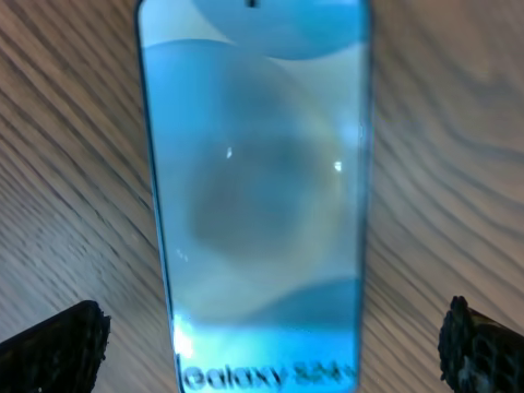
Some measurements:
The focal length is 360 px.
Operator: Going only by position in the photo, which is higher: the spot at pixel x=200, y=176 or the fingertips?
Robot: the spot at pixel x=200, y=176
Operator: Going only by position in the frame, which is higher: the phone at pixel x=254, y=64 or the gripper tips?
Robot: the phone at pixel x=254, y=64
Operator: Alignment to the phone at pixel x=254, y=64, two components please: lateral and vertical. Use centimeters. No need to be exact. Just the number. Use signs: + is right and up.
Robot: (-1, 6)
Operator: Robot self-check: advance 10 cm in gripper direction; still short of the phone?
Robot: no
